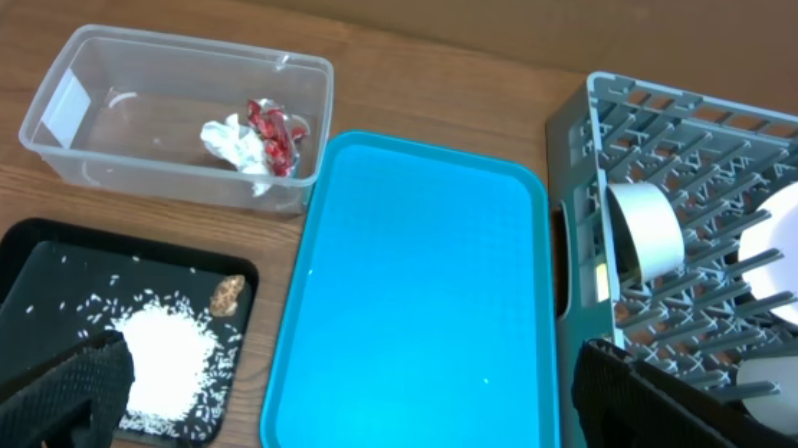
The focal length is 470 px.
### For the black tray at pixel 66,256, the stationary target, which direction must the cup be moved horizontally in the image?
Left.

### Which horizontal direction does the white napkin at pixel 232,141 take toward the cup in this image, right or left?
Right.

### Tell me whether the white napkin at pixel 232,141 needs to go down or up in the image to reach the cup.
Down.

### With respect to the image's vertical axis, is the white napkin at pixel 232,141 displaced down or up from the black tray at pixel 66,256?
Up.

